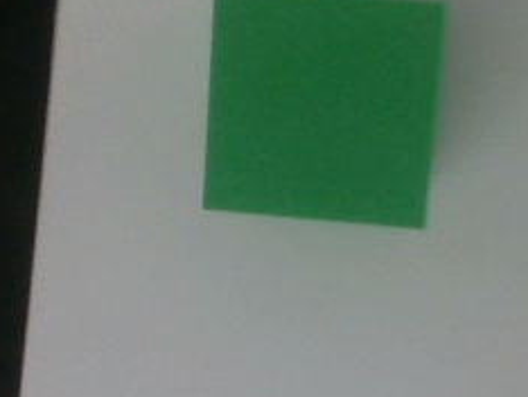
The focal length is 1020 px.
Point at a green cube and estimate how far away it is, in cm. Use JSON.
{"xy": [326, 57], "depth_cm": 20.3}
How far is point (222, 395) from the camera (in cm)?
27.6
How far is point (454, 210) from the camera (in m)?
0.268
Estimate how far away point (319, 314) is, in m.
0.272
